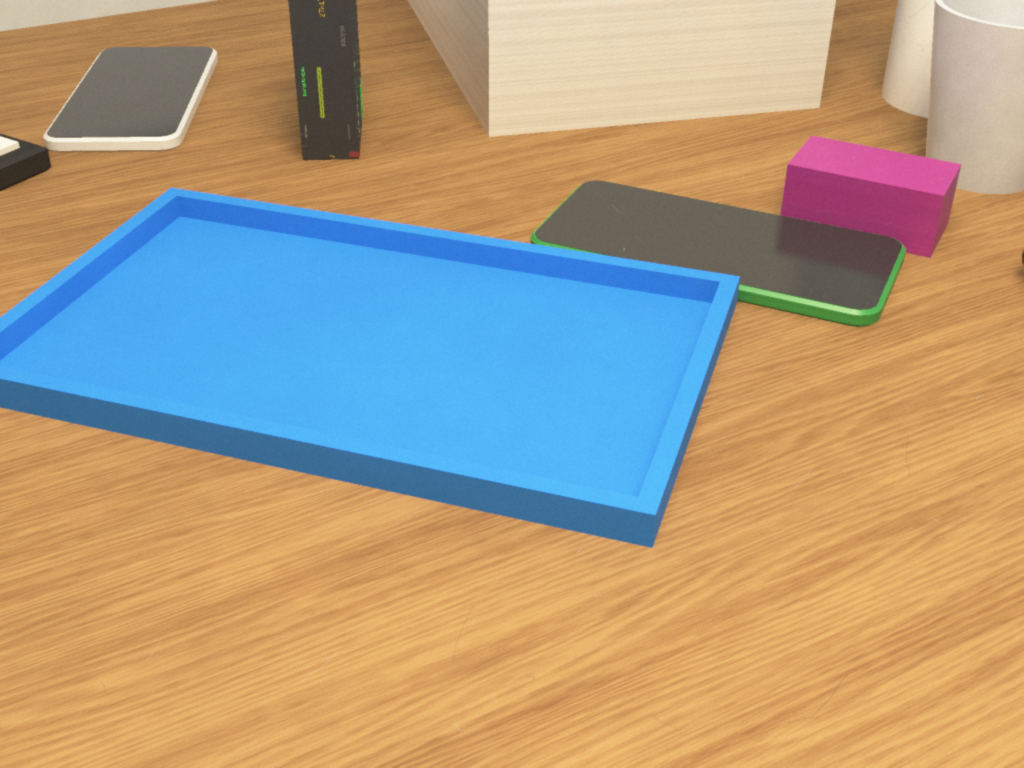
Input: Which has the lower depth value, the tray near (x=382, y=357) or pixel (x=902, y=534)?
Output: pixel (x=902, y=534)
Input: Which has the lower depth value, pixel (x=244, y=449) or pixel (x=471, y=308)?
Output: pixel (x=244, y=449)
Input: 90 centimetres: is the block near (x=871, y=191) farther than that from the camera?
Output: no
